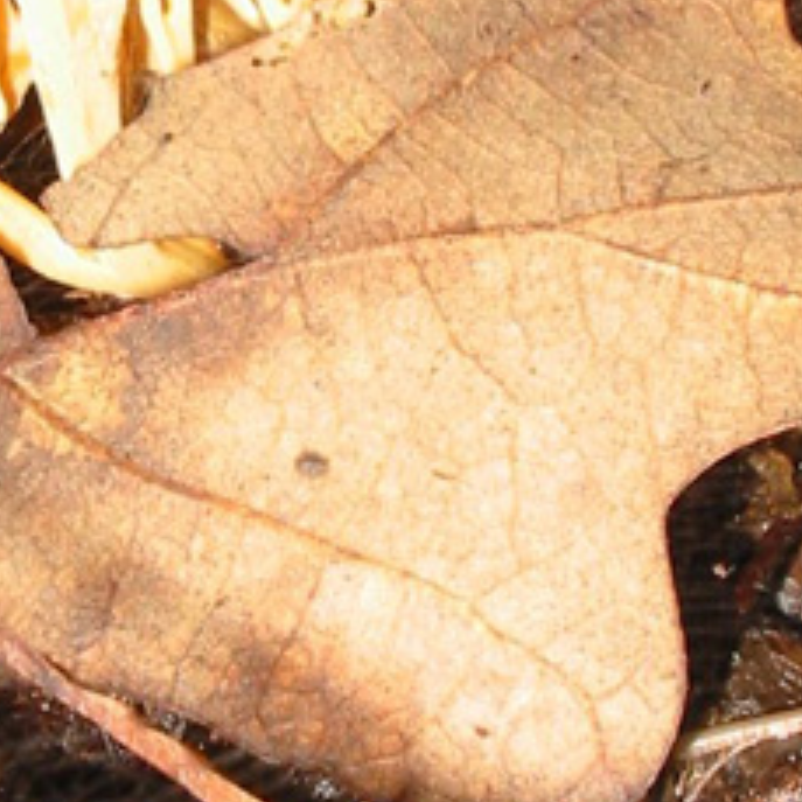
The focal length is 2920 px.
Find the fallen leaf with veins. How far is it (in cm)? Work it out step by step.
Location: (453, 355)
Edge pixels: (96, 681), (789, 40)
Apparent size = √((789 − 96)² + (681 − 40)²) = 944 px
True size ≈ 5.3 cm
Depth = focal length × true size / apparent size = 2920 × 5.3 / 944 = 16.4 cm
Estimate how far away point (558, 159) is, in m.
0.167
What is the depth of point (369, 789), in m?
0.156
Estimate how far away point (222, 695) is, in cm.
15.9
